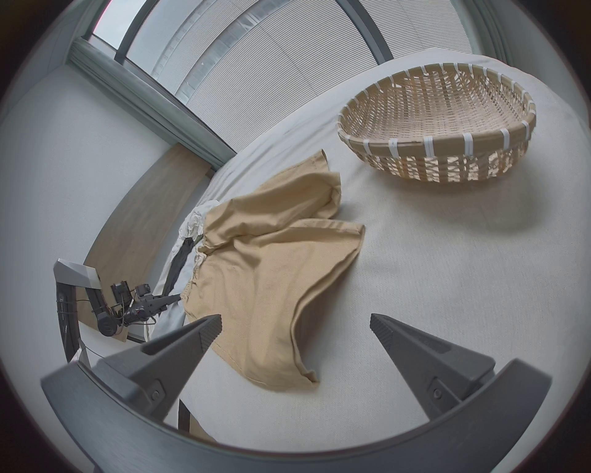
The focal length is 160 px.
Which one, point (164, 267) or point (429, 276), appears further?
point (164, 267)

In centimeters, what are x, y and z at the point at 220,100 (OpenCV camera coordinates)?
(-57.3, -105.3, 93.4)

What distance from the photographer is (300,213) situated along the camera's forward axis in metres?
0.23

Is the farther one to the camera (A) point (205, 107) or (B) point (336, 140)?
(A) point (205, 107)

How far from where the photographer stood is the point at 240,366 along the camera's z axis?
186mm

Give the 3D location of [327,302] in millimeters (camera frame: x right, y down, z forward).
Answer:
(35, 71, 164)

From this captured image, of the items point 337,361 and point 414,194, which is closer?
point 337,361

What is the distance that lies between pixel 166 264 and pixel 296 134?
97.4 cm

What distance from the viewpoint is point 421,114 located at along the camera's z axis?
193mm

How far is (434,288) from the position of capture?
0.10m

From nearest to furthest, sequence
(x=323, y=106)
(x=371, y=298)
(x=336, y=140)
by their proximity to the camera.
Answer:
(x=371, y=298) → (x=336, y=140) → (x=323, y=106)

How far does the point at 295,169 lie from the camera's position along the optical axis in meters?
0.35

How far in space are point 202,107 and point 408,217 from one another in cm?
158.5

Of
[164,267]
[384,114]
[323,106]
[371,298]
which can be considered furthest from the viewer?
[164,267]

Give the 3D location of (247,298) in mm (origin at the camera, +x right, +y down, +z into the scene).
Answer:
(-79, 103, 253)

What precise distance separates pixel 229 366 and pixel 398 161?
13.77 inches

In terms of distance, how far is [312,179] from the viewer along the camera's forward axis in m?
0.21

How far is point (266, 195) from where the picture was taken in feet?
0.87

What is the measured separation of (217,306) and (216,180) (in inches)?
42.77

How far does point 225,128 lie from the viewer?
3.688 ft

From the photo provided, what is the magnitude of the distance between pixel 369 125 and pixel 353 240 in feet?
0.74

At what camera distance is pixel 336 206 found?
203 mm

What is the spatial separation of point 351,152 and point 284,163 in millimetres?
217
